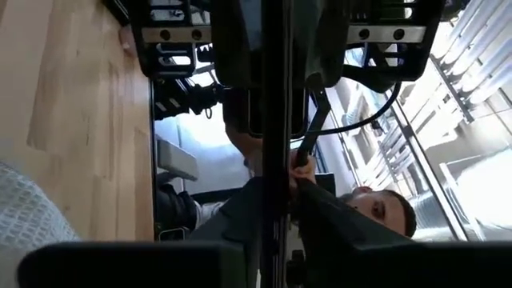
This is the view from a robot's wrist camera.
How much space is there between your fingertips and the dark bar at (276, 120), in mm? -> 38 mm.
